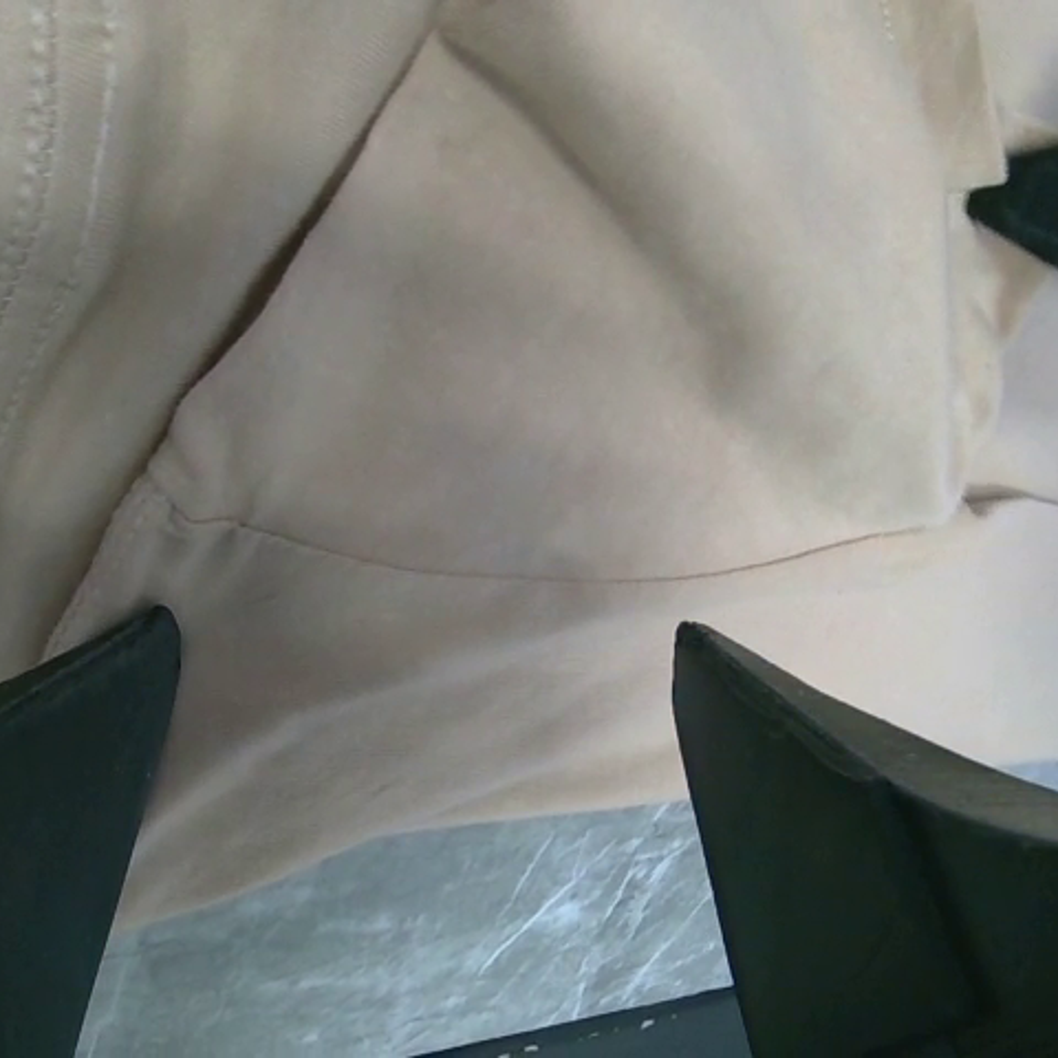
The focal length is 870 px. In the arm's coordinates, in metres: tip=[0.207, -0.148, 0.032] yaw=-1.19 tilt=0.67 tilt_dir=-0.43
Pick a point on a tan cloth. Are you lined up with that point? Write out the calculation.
Tan cloth: pixel (505, 340)
Spot straight below the gripper: (365, 579)
Error right in the picture ≈ 0.028 m
Error up in the picture ≈ 0.044 m
Picture right, in the arm's axes = (cos(yaw), sin(yaw)) = (cos(-1.19), sin(-1.19)) = (0.372, -0.928)
Picture up, in the arm's axes = (-sin(yaw), cos(yaw)) = (0.928, 0.372)
Move = error right × picture right + error up × picture up = 0.028 × (0.372, -0.928) + 0.044 × (0.928, 0.372) = (0.051, -0.010) m
Target = tip + move = (0.207, -0.148) + (0.051, -0.010) = (0.258, -0.158) m
Length of the move = √(0.051² + (-0.010)²) = 0.052 m
Lined up (within 0.02 m)? 0.052 ≥ 0.02, so no
